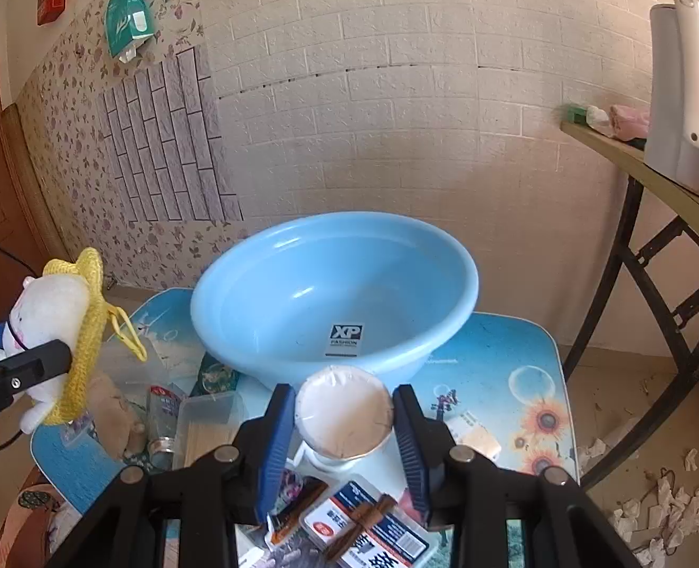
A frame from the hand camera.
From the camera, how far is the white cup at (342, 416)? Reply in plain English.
The distance from the camera to the white cup at (342, 416) is 110 mm.
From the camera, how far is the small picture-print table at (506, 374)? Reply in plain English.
The distance from the camera to the small picture-print table at (506, 374) is 278 mm.
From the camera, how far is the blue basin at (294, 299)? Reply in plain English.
The distance from the camera to the blue basin at (294, 299) is 388 mm.
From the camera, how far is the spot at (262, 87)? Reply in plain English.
The distance from the camera to the spot at (262, 87) is 710 mm.
